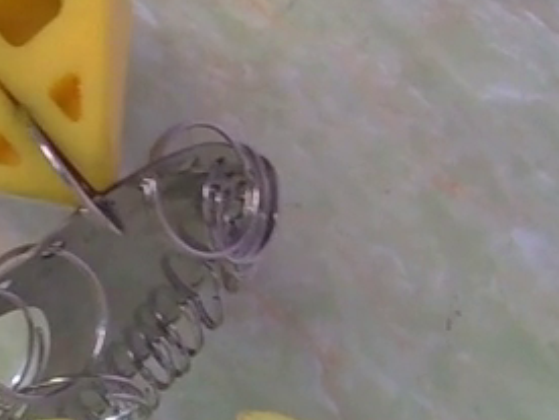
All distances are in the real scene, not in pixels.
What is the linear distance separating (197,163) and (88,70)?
0.080 feet

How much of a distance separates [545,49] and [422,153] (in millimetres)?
137

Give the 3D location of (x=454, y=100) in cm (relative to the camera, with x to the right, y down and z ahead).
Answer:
(9.1, -5.9, 43.5)

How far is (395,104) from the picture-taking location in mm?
418

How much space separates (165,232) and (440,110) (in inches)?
12.87

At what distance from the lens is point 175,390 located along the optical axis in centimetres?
29.1

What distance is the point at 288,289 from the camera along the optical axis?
332mm

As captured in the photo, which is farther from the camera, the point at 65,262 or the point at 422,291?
the point at 422,291

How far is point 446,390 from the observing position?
0.331 meters

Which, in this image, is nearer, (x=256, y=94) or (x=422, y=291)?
(x=422, y=291)

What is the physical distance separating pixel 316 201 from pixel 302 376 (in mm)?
85

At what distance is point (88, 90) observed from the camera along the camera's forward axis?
106mm

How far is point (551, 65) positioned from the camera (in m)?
0.480

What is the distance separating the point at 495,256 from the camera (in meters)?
0.380

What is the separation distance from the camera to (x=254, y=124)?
377 mm

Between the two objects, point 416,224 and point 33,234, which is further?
point 416,224

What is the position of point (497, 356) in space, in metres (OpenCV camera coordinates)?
(0.087, 0.059, 0.349)
